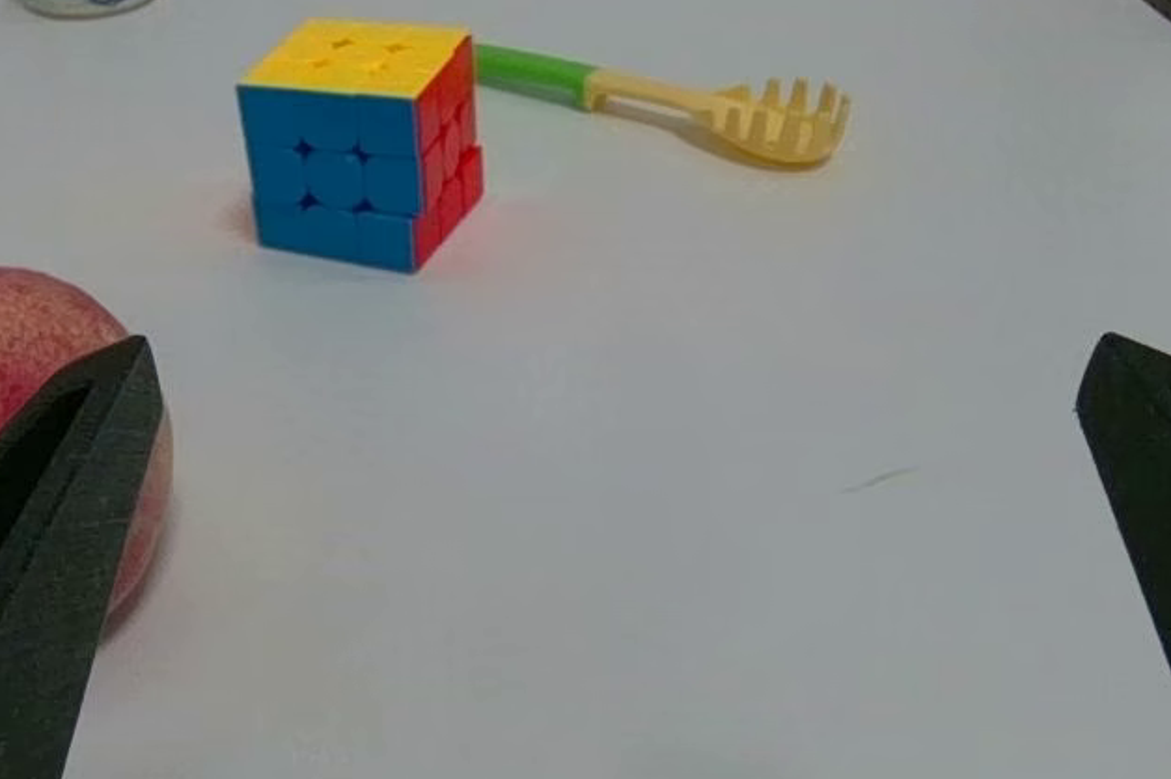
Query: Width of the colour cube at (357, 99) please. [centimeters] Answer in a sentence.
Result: The span of the colour cube at (357, 99) from edge to edge is 7.1cm.
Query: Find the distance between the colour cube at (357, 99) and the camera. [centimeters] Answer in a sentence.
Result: The colour cube at (357, 99) has a depth from the camera of 34.0cm.
